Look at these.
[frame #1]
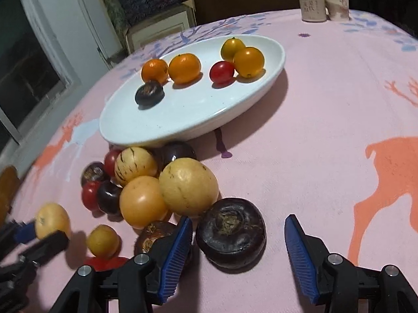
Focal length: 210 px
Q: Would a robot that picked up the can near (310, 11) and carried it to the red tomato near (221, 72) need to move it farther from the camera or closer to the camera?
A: closer
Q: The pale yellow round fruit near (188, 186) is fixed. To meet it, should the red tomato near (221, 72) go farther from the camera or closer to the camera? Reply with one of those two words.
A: closer
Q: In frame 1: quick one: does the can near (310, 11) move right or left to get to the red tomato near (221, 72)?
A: left
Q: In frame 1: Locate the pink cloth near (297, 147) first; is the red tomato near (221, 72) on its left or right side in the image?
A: left
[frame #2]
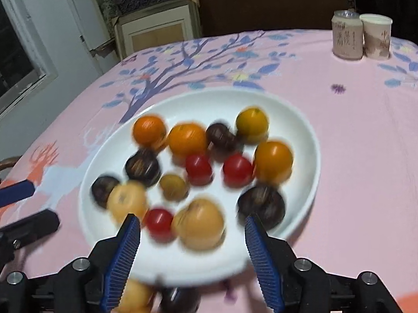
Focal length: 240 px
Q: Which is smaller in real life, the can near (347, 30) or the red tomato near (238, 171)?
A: red tomato
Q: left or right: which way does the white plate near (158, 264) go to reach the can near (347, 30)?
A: right
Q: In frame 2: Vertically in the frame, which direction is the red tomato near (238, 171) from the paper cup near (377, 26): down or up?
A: down
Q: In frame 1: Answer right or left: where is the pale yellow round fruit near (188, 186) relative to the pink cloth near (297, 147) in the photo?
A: left
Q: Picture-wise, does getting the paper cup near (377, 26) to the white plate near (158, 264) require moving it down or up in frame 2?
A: down
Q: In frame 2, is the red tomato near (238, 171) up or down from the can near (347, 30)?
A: down
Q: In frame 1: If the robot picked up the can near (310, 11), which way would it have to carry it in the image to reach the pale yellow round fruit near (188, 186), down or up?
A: down
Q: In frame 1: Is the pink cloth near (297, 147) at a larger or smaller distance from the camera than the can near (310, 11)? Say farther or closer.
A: closer
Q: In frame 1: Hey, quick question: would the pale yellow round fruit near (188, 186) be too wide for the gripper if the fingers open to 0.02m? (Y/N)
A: Y
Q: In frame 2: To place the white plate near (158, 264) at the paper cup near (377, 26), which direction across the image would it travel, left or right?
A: right
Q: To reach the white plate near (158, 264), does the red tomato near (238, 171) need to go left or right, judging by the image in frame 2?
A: left
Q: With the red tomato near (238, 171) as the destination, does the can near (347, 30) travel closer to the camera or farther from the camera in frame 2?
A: closer
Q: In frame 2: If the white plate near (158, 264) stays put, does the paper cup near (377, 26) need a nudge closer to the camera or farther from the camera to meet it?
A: closer
